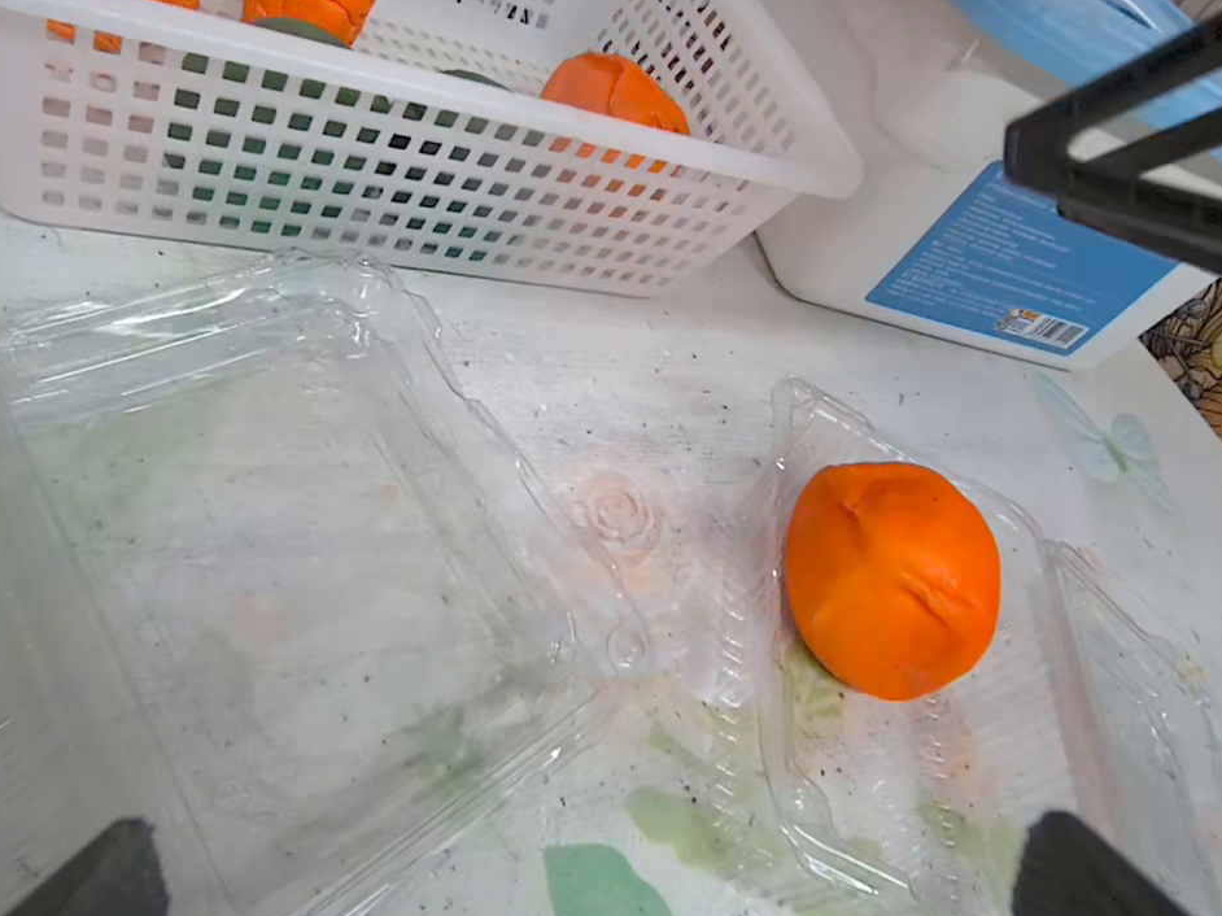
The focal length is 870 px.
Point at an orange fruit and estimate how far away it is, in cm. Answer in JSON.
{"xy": [893, 555], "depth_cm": 29.5}
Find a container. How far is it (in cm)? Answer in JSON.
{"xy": [945, 9], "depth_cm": 37.9}
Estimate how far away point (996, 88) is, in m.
0.384
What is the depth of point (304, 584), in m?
0.253
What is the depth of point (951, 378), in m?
0.510
